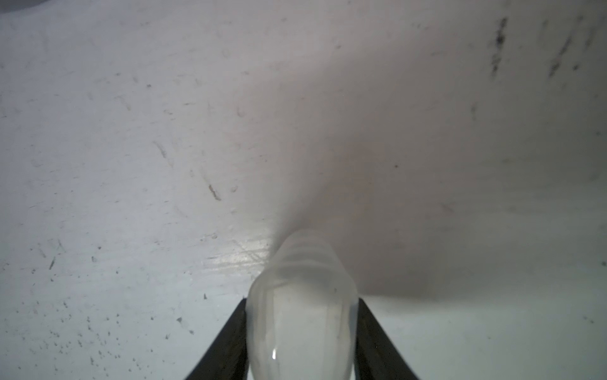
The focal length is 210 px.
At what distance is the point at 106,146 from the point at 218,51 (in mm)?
74

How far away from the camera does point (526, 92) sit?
78 millimetres

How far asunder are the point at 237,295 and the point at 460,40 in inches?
5.73

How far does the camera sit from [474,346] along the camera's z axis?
10.4cm

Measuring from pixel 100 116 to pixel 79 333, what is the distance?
0.141 meters

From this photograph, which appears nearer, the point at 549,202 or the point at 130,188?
the point at 549,202

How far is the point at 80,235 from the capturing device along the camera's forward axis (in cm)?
12.3

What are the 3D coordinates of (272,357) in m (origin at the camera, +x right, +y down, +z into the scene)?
(-0.010, 0.055, 0.073)

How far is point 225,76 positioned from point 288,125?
0.033 meters

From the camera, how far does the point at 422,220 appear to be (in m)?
0.094

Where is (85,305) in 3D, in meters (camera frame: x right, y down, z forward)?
(-0.139, 0.070, 0.136)

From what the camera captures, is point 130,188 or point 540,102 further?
point 130,188

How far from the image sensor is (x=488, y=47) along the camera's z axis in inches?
3.00

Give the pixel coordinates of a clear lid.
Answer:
(300, 312)

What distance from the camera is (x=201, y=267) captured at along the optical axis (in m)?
0.116

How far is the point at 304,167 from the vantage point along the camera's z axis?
9.5 centimetres

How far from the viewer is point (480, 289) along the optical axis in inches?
3.82
